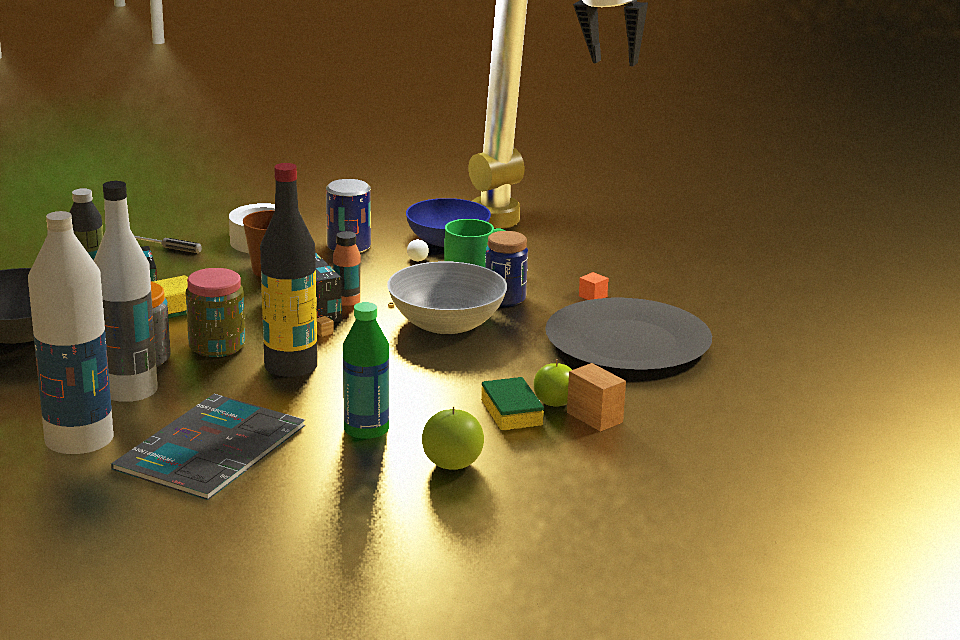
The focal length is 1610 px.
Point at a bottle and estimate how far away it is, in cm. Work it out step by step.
Location: (366, 375)
Endpoints: (366, 302), (366, 438)
Span in pixels = 438 - 302 = 136 px
Real span ~ 18.5 cm
Depth = focal length * real span / span in pixels = 1610 * 18.5 / 136 = 219.0 cm
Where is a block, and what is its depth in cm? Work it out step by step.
Location: (596, 397)
Endpoints: (593, 427), (598, 367)
Span in pixels = sqrt((598 - 593)**2 + (427 - 367)**2) = 60 px
Real span ~ 8.1 cm
Depth = focal length * real span / span in pixels = 1610 * 8.1 / 60 = 217.3 cm
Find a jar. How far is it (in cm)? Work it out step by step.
Location: (509, 263)
Endpoints: (506, 231), (506, 305)
Span in pixels = 305 - 231 = 74 px
Real span ~ 11.5 cm
Depth = focal length * real span / span in pixels = 1610 * 11.5 / 74 = 250.2 cm
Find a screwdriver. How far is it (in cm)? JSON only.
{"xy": [176, 244], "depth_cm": 267.3}
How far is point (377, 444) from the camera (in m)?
2.11
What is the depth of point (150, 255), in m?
2.59
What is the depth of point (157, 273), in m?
2.59
